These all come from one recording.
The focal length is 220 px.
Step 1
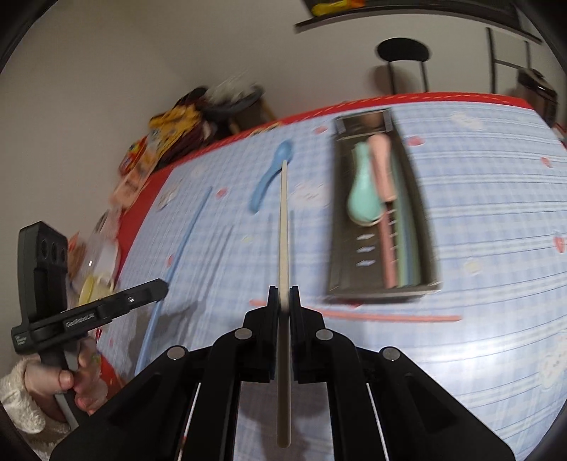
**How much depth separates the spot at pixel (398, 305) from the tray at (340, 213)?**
0.085 m

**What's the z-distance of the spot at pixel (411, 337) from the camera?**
0.156 m

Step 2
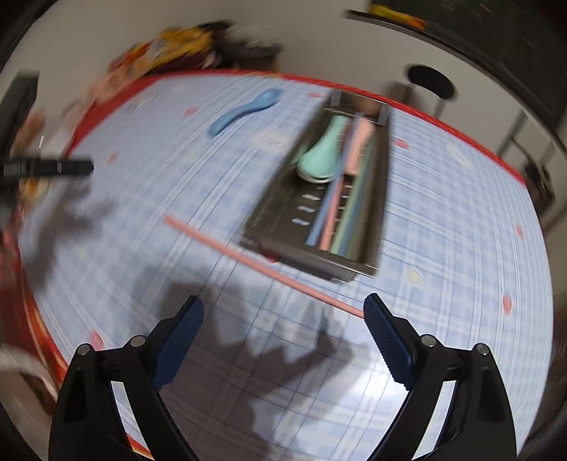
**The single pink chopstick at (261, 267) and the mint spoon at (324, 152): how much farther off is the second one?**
0.039 m

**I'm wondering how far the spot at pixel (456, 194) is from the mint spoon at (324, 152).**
0.197 m

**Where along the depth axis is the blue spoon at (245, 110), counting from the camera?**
0.285 m

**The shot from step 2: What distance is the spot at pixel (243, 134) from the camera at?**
0.273 m

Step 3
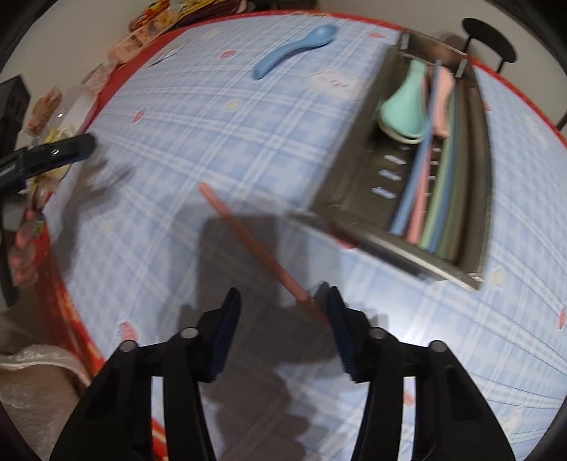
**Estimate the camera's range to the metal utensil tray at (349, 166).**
0.102 m

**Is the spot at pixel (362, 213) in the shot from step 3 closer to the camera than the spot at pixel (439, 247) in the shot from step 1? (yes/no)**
Yes

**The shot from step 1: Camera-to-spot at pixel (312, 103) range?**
1.051 m

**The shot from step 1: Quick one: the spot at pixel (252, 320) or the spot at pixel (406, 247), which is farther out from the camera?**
The spot at pixel (406, 247)

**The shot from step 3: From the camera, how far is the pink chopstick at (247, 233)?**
0.148 m

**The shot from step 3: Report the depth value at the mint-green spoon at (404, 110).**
0.126 m

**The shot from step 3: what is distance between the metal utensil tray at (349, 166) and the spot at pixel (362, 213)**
0.043 m

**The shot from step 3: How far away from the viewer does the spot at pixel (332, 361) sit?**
0.115 m

